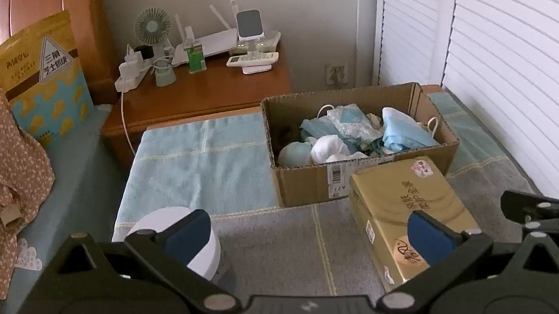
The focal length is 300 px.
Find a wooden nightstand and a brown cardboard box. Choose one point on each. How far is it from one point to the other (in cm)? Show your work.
Wooden nightstand: at (221, 88), depth ≈ 70.4 cm
Brown cardboard box: at (297, 186), depth ≈ 32.9 cm
Offset in the image plane ≈ 26.6 cm
Depth offset = 70.4 − 32.9 = 37.5 cm
Distance = √(offset in the image plane² + depth offset²) = √(26.6² + 37.5²) = 46.0 cm
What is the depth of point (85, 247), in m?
0.070
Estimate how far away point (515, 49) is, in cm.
36.1
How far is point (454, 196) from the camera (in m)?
0.276
